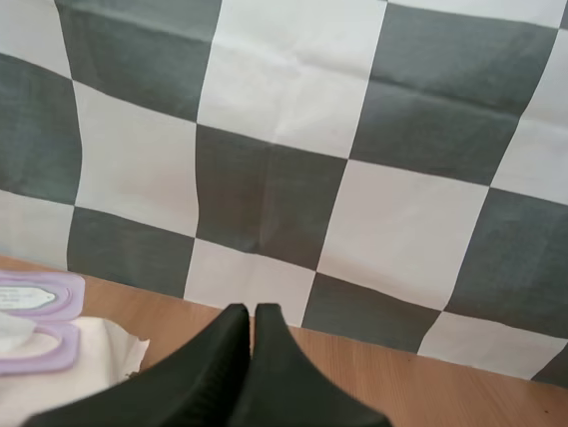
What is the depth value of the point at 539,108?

36.7 centimetres

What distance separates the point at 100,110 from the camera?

42.8 centimetres

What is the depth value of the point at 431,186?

39.9 centimetres

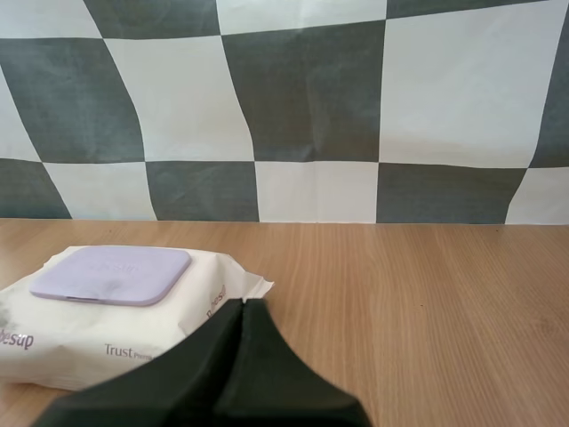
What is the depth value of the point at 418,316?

30.3 centimetres

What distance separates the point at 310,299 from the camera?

33.2 centimetres

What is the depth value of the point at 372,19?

31.2 centimetres

